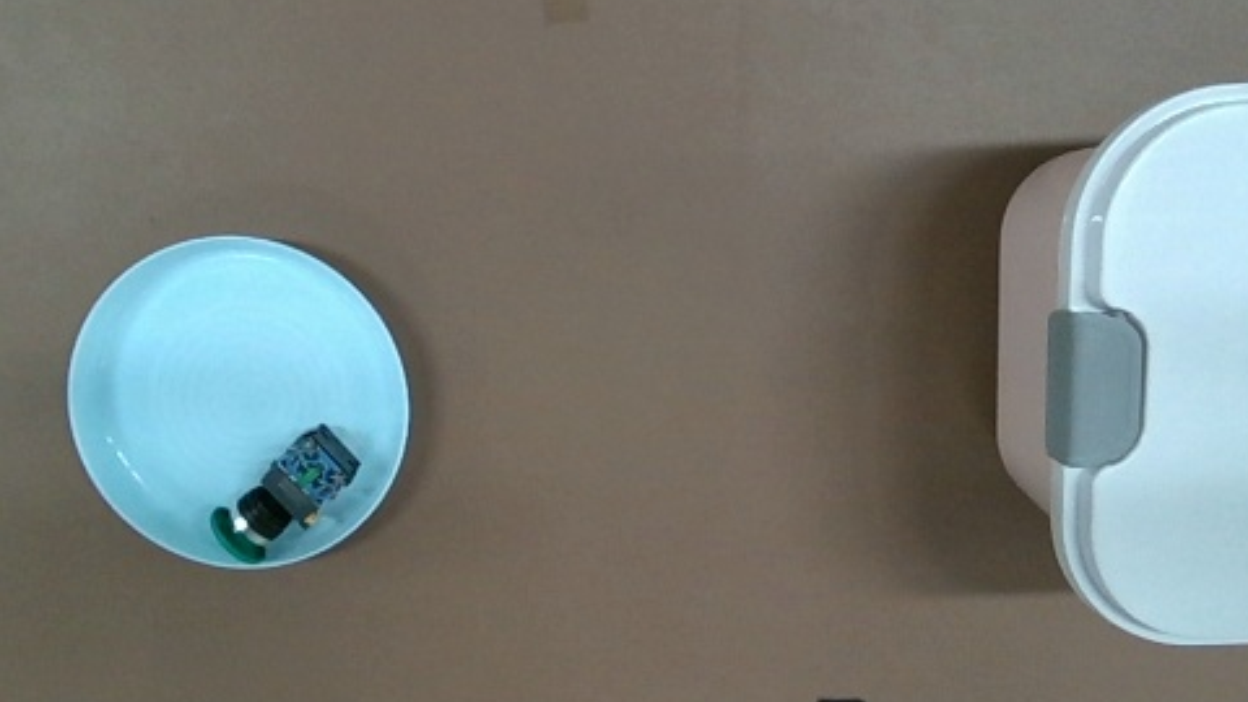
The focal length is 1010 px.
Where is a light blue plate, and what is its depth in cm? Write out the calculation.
Position in the image: (206, 386)
Endpoints: (117, 281), (360, 524)
Size in the image = √((360 - 117)² + (524 - 281)²) = 344 px
True size ≈ 18.4 cm
Distance = focal length × true size / size in the image = 1010 × 18.4 / 344 = 54.0 cm
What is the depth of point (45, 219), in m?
0.546
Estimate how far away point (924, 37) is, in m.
0.531
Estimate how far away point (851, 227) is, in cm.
54.7
